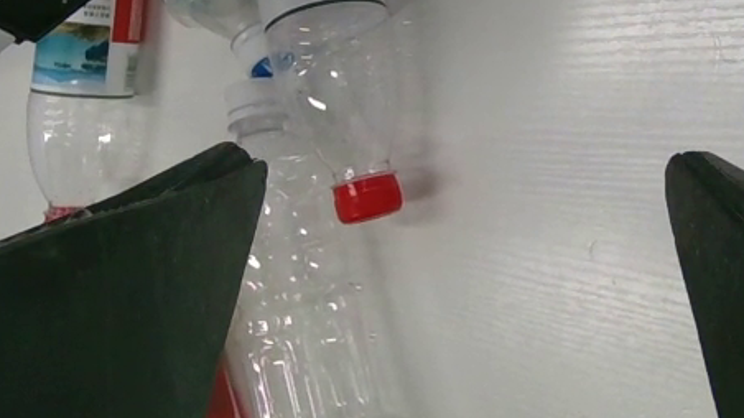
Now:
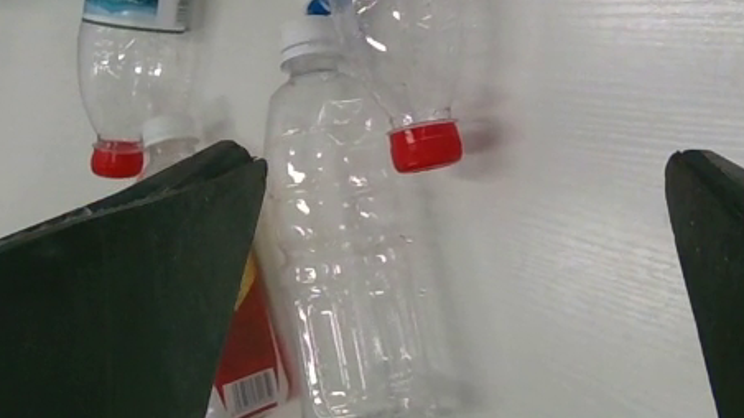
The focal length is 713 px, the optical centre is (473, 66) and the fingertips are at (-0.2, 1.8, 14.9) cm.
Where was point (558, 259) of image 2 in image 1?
[498, 296]
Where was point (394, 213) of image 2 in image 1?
[342, 262]
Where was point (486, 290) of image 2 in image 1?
[432, 330]
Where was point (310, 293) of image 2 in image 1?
[263, 345]
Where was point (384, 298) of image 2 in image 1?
[336, 345]
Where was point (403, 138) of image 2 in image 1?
[345, 191]
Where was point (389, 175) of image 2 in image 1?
[335, 226]
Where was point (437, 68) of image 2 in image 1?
[375, 123]
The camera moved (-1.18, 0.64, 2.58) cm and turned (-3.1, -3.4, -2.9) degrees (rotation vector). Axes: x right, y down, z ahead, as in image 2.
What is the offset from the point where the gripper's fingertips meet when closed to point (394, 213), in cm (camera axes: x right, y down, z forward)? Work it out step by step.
Match in image 1: (342, 262)
Lens distortion: small
Without the rotation = (342, 262) rotated by (3.1, 3.4, 2.9) degrees = (378, 214)
Parallax in x = 378 - 394 = -16 px
Pixels from centre = 378 - 473 = -95 px
Depth = (focal length * move right - pixels from centre * move ahead) / parallax = (713 * (-1.18) - (-95) * 2.58) / (-16) = (-841.34 - (-245.1)) / (-16) = -596.24 / (-16) = 37.3 cm
Right of the camera = (x - centre x) * depth / focal length = (394 - 473) * 37.3 / 713 = -4.1 cm
Down from the camera = (y - centre y) * depth / focal length = (213 - 66) * 37.3 / 713 = 7.7 cm
From the fingertips = (right, down, depth) - fingertips = (-4.1, 7.7, 37.3) - (-0.2, 1.8, 14.9) = (-3.9, 5.9, 22.4) cm
If I closed now, would that point be between the fingertips? no
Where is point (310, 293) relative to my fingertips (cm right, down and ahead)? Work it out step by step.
Match in image 1: (263, 345)
Lens distortion: small, but the point shifts too little to triangulate reliably
Depth by eye ~ 32.8 cm
Right of the camera = (x - centre x) * depth / focal length = (310 - 473) * 32.8 / 713 = -7.5 cm
Down from the camera = (y - centre y) * depth / focal length = (293 - 66) * 32.8 / 713 = 10.4 cm
From the fingertips = (right, down, depth) - fingertips = (-7.5, 10.4, 32.8) - (-0.2, 1.8, 14.9) = (-7.3, 8.6, 17.9) cm
If I closed now, would that point be between the fingertips? no
